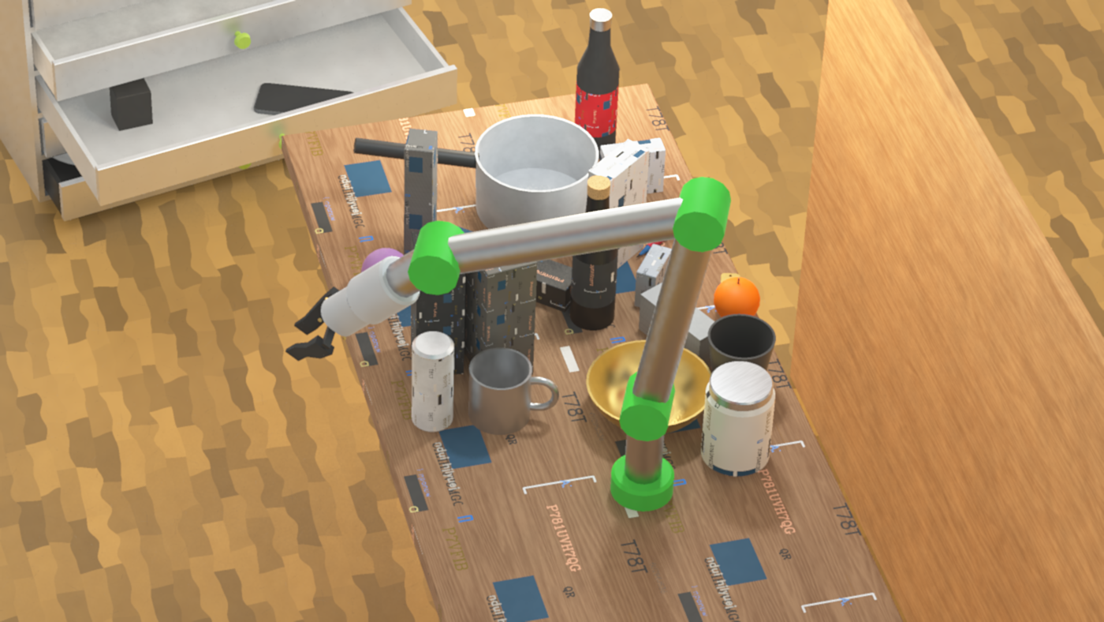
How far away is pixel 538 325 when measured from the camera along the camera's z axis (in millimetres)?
4555

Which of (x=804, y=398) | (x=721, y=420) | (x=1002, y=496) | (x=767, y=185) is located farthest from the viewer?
(x=767, y=185)

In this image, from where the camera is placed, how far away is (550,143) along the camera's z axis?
4.770m

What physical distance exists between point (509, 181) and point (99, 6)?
1046 mm

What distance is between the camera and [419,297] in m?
4.379

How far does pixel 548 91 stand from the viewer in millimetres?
5995

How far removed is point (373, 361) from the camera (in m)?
4.491

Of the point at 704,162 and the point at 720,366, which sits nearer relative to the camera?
the point at 720,366

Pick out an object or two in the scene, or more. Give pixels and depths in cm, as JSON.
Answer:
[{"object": "bottle", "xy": [594, 271], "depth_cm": 448.1}, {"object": "box", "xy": [651, 271], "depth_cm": 455.2}]

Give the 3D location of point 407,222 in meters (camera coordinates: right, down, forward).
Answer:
(-0.196, -0.120, 4.604)

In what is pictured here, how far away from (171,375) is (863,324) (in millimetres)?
1131

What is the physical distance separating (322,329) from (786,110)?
0.990 meters

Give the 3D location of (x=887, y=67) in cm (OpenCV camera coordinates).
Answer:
(46.9, -34.0, 475.7)

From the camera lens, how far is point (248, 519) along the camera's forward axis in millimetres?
5173

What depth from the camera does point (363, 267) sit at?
14.962ft

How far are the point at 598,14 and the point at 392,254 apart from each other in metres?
0.457

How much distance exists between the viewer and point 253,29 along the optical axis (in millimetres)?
5587

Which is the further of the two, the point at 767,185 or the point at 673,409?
the point at 767,185
